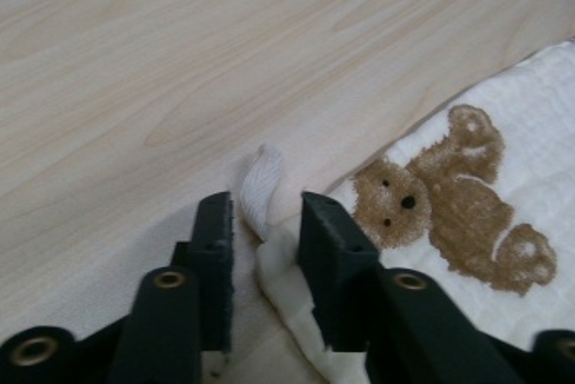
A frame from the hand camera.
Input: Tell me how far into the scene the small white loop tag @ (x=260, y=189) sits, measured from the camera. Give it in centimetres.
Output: Around 12.1 cm
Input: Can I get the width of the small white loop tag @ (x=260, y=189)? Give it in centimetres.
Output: Around 1.1 cm
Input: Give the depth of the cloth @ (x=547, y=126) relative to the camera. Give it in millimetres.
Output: Around 144 mm
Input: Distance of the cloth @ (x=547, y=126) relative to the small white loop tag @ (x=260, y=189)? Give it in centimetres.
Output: Around 12.2 cm
